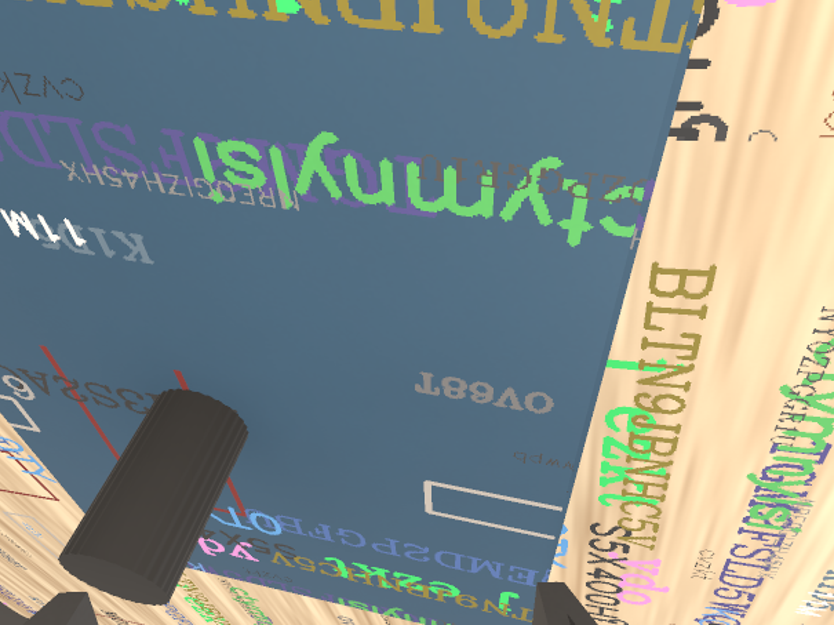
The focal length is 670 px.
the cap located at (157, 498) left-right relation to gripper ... Left.
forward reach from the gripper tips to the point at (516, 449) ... 0.021 m.
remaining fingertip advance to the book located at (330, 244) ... 0.016 m.
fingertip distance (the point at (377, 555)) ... 0.060 m.
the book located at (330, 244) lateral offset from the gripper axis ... 0.003 m to the right.
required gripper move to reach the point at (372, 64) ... 0.010 m to the right, 0.071 m up and 0.006 m forward.
